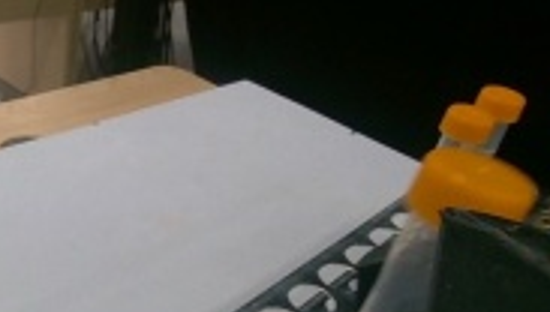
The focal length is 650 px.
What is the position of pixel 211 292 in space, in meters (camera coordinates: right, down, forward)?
(-0.036, 0.077, 0.367)

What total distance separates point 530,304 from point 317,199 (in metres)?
0.408

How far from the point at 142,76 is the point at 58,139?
0.212 metres

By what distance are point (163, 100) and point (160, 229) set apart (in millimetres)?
248

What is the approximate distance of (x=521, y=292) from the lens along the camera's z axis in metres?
0.087

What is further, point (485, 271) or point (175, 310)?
point (175, 310)

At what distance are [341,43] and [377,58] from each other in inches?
3.17

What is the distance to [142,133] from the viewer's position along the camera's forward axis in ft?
1.718

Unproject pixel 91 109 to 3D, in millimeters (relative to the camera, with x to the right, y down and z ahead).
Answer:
(-166, -44, 583)

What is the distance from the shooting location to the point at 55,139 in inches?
18.91

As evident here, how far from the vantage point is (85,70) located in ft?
6.308

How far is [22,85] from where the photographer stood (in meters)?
2.061

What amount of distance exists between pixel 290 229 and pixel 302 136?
151 millimetres

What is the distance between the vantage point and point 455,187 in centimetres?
13.6

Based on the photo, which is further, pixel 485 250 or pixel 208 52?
pixel 208 52

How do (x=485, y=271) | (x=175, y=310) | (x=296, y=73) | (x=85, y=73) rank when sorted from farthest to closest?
(x=85, y=73) → (x=296, y=73) → (x=175, y=310) → (x=485, y=271)

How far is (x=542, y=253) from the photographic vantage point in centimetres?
8.7

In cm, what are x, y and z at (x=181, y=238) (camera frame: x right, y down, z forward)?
(-5.8, 5.2, 40.8)

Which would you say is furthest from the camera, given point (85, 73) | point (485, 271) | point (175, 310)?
point (85, 73)

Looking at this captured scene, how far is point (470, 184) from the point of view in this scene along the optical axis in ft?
0.443

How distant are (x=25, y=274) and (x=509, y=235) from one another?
0.988 ft

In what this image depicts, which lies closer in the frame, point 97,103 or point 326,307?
point 326,307

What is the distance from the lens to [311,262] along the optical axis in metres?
0.286
